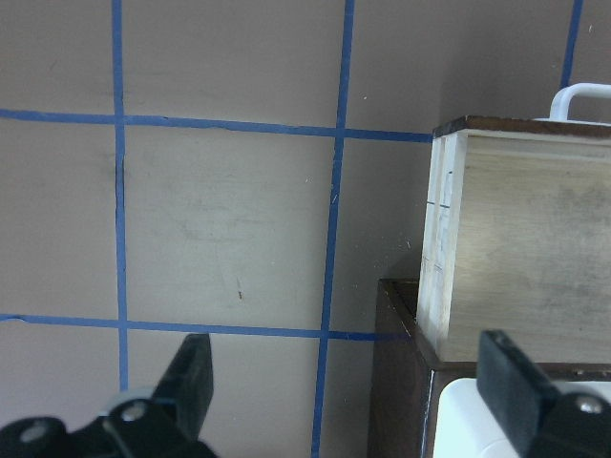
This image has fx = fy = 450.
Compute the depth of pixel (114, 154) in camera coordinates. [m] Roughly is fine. 0.49
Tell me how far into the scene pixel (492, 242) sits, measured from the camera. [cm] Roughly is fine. 39
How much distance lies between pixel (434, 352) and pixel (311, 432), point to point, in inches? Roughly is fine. 11
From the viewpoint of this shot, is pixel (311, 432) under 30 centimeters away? no
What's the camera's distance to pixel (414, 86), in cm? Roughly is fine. 48
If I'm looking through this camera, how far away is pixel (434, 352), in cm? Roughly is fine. 34
